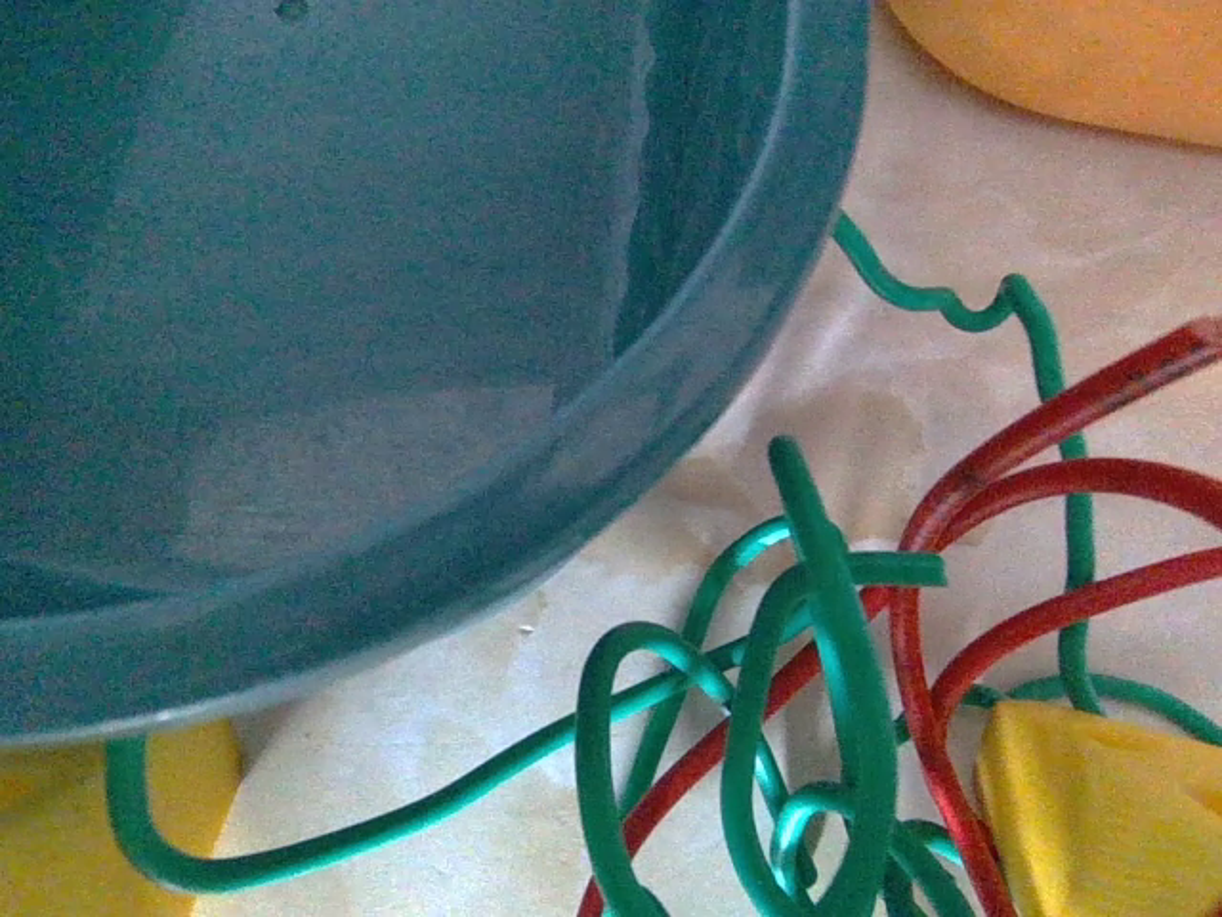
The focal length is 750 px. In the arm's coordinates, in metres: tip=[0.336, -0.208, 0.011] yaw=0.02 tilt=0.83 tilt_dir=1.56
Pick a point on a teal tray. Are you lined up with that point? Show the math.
Teal tray: at (382, 287)
Going straight down, the gripper lands at: (604, 739)
Gap right in the picture ≈ -0.035 m
Gap up in the picture ≈ 0.067 m
Picture right, in the arm's axes = (cos(yaw), sin(yaw)) = (cos(0.02), sin(0.02)) = (1.000, 0.020)
Picture up, in the arm's axes = (-sin(yaw), cos(yaw)) = (-0.020, 1.000)
Move = gap right × picture right + gap up × picture up = -0.035 × (1.000, 0.020) + 0.067 × (-0.020, 1.000) = (-0.036, 0.066) m
Goal = tip + move = (0.336, -0.208) + (-0.036, 0.066) = (0.300, -0.142) m
Length of the move = √((-0.036)² + 0.066²) = 0.075 m
Lined up (within 0.02 m)? 0.075 ≥ 0.02, so no
